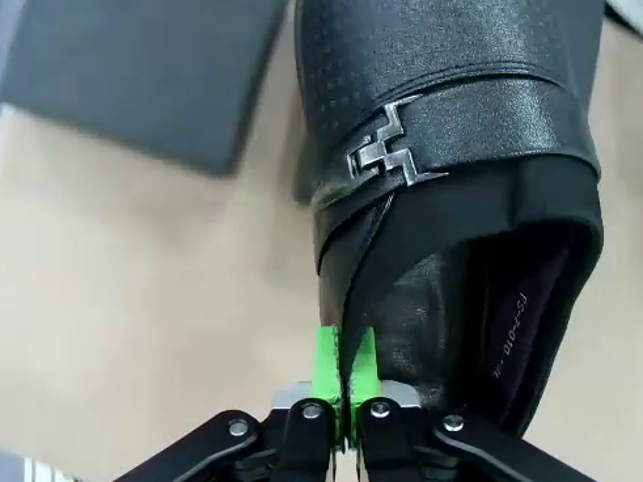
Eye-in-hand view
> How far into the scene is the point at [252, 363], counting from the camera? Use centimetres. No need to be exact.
Somewhere near 39 cm.
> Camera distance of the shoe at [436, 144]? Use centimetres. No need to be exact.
Roughly 10 cm from the viewpoint.
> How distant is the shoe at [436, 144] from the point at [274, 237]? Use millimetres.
About 304 mm.
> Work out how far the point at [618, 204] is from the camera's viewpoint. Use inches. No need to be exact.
The point at [618, 204] sits about 17 in away.
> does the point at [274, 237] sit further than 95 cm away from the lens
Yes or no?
No.
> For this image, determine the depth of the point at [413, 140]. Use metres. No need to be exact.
Depth: 0.10 m.
